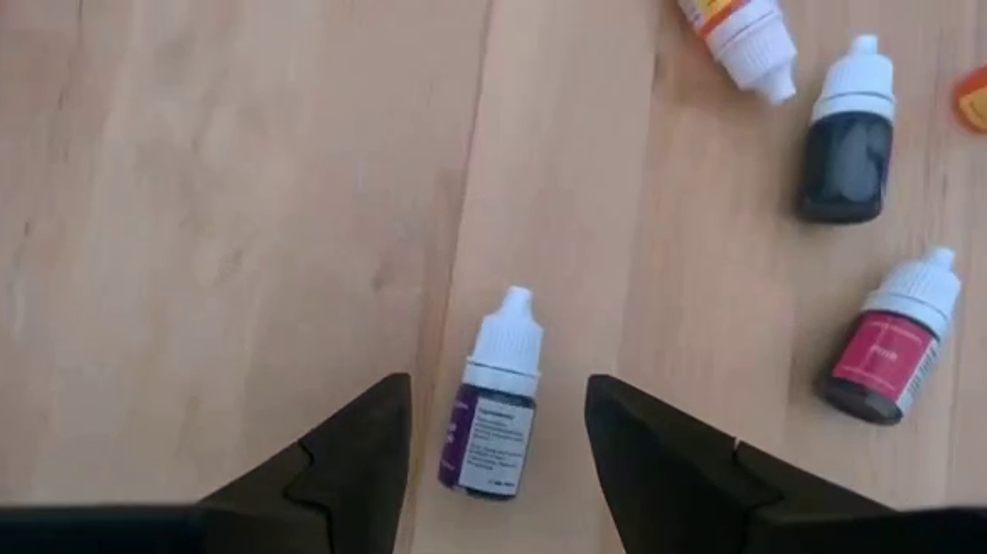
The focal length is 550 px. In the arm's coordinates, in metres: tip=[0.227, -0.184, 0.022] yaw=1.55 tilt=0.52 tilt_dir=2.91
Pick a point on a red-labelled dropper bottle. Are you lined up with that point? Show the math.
Red-labelled dropper bottle: pixel (890, 339)
Going straight down, the gripper lands at: (486, 401)
Error right in the picture ≈ 0.102 m
Error up in the picture ≈ 0.015 m
Picture right, in the arm's axes = (cos(yaw), sin(yaw)) = (cos(1.55), sin(1.55)) = (0.021, 1.000)
Picture up, in the arm's axes = (-sin(yaw), cos(yaw)) = (-1.000, 0.021)
Move = error right × picture right + error up × picture up = 0.102 × (0.021, 1.000) + 0.015 × (-1.000, 0.021) = (-0.013, 0.102) m
New position = tip + move = (0.227, -0.184) + (-0.013, 0.102) = (0.214, -0.082) m
Length of the move = √((-0.013)² + 0.102²) = 0.103 m
Lined up (within 0.02 m)? 0.103 ≥ 0.02, so no
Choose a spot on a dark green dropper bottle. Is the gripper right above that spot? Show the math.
Dark green dropper bottle: pixel (848, 143)
Going straight down, the gripper lands at: (486, 401)
Error right in the picture ≈ 0.094 m
Error up in the picture ≈ 0.065 m
Picture right, in the arm's axes = (cos(yaw), sin(yaw)) = (cos(1.55), sin(1.55)) = (0.021, 1.000)
Picture up, in the arm's axes = (-sin(yaw), cos(yaw)) = (-1.000, 0.021)
Move = error right × picture right + error up × picture up = 0.094 × (0.021, 1.000) + 0.065 × (-1.000, 0.021) = (-0.063, 0.095) m
New position = tip + move = (0.227, -0.184) + (-0.063, 0.095) = (0.164, -0.089) m
Length of the move = √((-0.063)² + 0.095²) = 0.114 m
Lined up (within 0.02 m)? 0.114 ≥ 0.02, so no
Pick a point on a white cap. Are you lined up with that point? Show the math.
White cap: pixel (506, 346)
Going straight down, the gripper lands at: (486, 401)
Error right in the picture ≈ 0.006 m
Error up in the picture ≈ 0.013 m
Picture right, in the arm's axes = (cos(yaw), sin(yaw)) = (cos(1.55), sin(1.55)) = (0.021, 1.000)
Picture up, in the arm's axes = (-sin(yaw), cos(yaw)) = (-1.000, 0.021)
Move = error right × picture right + error up × picture up = 0.006 × (0.021, 1.000) + 0.013 × (-1.000, 0.021) = (-0.013, 0.006) m
New position = tip + move = (0.227, -0.184) + (-0.013, 0.006) = (0.214, -0.178) m
Length of the move = √((-0.013)² + 0.006²) = 0.014 m
Lined up (within 0.02 m)? 0.014 < 0.02, so yes
